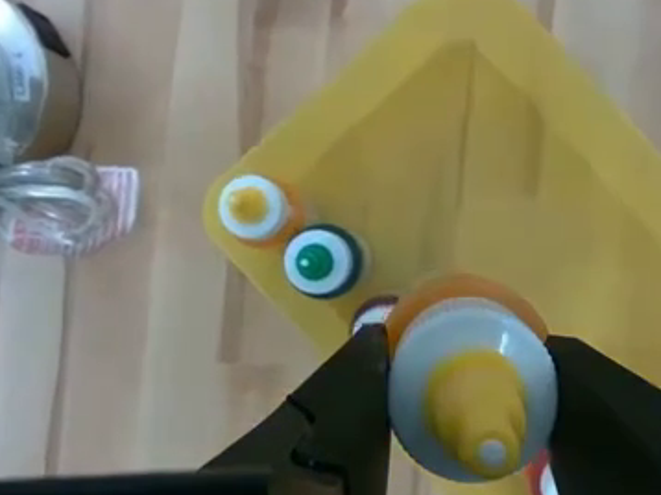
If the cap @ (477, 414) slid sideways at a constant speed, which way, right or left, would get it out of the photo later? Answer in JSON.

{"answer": "left"}

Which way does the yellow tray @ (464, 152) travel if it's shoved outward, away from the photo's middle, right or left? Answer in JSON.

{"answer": "right"}

